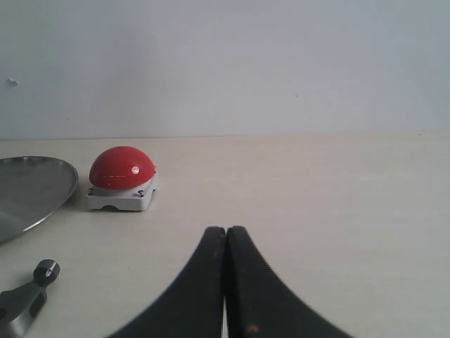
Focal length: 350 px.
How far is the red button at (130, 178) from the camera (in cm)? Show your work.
Actual span: about 9.5 cm
Opposite edges: (89, 177), (157, 180)
Apparent span = sqrt((157 - 89)^2 + (180 - 177)^2) = 68 px
Distance from the camera = focal length * actual span / apparent span = 350 * 9.5 / 68 = 48.9 cm
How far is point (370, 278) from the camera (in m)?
0.362
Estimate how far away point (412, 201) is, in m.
0.479
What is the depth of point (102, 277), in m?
0.379
